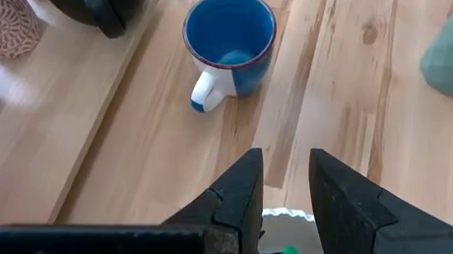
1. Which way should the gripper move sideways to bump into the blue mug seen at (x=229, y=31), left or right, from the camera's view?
Left.
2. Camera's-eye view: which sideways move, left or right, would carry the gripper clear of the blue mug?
Right.
